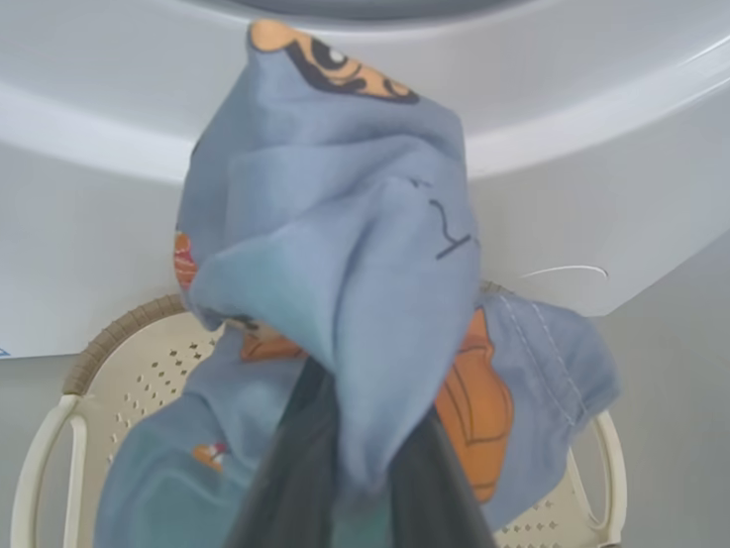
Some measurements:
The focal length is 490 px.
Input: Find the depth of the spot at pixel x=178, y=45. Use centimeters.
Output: Its depth is about 17.1 cm.
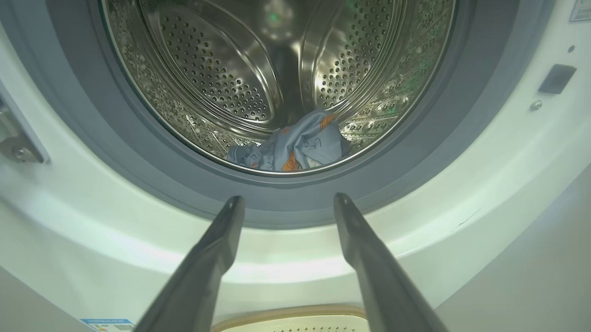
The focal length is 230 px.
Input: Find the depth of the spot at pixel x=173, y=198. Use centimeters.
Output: Its depth is about 19.3 cm.
